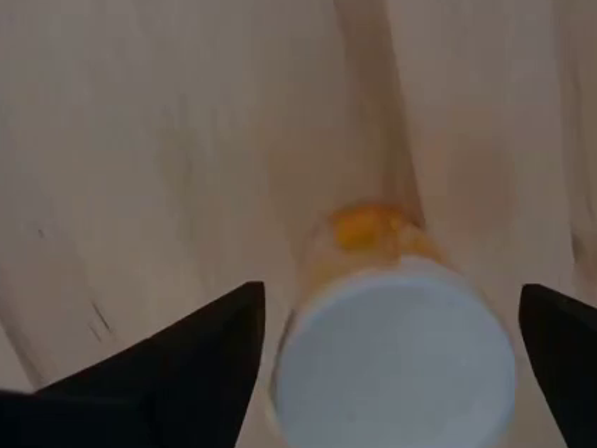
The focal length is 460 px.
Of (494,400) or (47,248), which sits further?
(47,248)

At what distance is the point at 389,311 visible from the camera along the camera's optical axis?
0.266ft

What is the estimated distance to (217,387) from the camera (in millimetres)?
80

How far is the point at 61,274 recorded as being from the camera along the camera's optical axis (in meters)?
0.154

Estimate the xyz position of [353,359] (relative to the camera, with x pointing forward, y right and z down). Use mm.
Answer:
(84, 10, 25)

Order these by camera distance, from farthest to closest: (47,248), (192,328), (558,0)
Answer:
(47,248) > (558,0) > (192,328)

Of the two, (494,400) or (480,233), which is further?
(480,233)

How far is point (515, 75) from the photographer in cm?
12.9

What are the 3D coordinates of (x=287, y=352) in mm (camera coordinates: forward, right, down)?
(84, -2, 23)

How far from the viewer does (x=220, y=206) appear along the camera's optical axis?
14.5 cm

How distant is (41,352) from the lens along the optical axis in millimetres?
162

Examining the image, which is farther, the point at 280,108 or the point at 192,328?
the point at 280,108

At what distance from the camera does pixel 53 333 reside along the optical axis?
6.30 inches

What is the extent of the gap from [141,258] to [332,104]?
77 millimetres

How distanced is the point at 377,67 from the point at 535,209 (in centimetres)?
6.7

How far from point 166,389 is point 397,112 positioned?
0.101 meters

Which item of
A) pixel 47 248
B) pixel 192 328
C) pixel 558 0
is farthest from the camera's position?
pixel 47 248

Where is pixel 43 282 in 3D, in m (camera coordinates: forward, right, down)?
(0.155, -0.079, 0.019)

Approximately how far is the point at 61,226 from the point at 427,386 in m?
0.120

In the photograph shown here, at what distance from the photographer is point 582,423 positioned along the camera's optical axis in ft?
0.253

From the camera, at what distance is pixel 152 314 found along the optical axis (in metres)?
0.156

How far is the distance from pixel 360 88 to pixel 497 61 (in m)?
0.041
